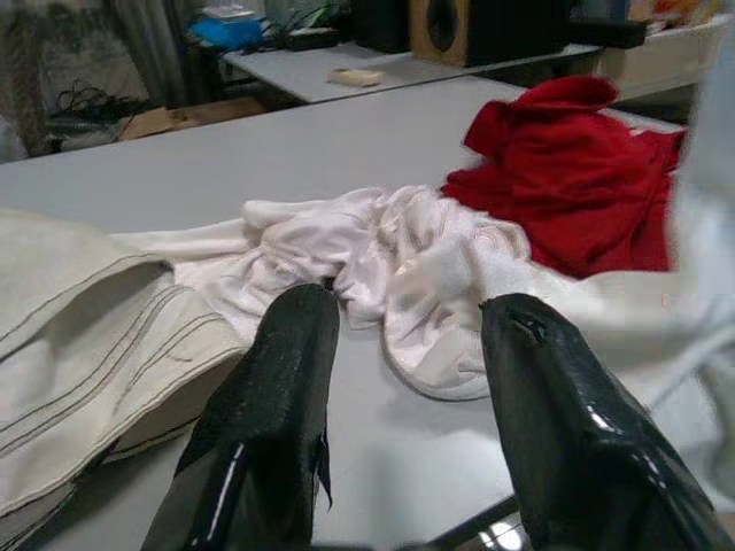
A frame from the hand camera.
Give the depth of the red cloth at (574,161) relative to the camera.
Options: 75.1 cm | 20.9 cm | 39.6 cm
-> 39.6 cm
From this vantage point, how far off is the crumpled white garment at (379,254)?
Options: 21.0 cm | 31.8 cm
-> 31.8 cm
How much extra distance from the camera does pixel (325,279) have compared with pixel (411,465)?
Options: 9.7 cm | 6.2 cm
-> 9.7 cm
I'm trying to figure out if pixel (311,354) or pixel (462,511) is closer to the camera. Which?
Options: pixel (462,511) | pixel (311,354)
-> pixel (311,354)
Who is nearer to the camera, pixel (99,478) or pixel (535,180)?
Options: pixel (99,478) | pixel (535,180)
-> pixel (99,478)
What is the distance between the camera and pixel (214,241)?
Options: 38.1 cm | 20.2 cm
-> 38.1 cm
